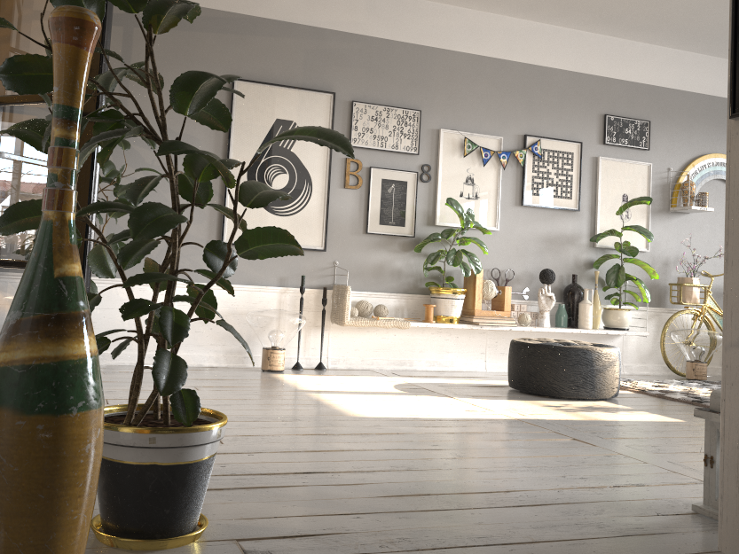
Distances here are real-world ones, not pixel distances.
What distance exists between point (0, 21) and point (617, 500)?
2.37m

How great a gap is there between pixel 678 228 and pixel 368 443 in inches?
197

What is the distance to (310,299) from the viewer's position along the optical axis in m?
5.97

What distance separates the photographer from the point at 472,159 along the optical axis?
6459 millimetres

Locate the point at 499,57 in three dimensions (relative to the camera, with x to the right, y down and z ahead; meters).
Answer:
(1.10, -1.86, 6.57)

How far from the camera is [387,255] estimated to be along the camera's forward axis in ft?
20.4

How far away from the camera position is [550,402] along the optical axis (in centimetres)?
491

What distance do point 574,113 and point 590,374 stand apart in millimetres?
2745

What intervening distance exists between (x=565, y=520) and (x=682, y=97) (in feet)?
19.5

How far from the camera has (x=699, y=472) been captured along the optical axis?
3170 mm

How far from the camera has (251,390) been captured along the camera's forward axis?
4617mm

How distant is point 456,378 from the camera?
19.5 feet

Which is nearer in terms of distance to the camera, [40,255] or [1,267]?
[40,255]

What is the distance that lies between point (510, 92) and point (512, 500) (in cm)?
469

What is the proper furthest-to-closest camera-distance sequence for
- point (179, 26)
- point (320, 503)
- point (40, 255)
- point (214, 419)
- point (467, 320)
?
point (467, 320)
point (179, 26)
point (320, 503)
point (214, 419)
point (40, 255)

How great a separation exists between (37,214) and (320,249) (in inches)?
153

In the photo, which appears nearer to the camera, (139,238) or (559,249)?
(139,238)

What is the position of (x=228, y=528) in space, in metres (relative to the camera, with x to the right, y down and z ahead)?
(-0.37, 0.66, 2.10)

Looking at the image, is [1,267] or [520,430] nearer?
[1,267]

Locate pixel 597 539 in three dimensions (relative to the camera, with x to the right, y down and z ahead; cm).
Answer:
(62, 72, 223)

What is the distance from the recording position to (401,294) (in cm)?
623

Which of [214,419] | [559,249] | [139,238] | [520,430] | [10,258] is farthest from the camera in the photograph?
[559,249]

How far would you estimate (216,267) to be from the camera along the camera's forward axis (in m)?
2.09
